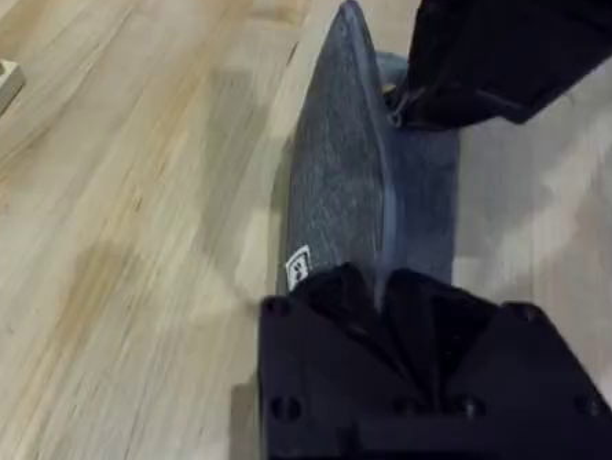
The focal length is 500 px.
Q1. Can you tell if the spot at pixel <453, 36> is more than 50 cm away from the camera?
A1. no

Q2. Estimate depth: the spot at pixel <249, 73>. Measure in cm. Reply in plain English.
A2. The camera sees the spot at pixel <249, 73> at a depth of 37.3 cm.

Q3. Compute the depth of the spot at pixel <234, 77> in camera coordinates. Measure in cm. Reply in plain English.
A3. The camera is separated from the spot at pixel <234, 77> by 36.8 cm.

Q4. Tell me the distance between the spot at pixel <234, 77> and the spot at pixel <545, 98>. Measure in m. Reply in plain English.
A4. The spot at pixel <234, 77> and the spot at pixel <545, 98> sit about 0.231 m from each other.

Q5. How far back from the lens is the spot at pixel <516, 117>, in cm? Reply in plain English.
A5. The camera is separated from the spot at pixel <516, 117> by 20.7 cm.

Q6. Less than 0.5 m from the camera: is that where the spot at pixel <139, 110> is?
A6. yes

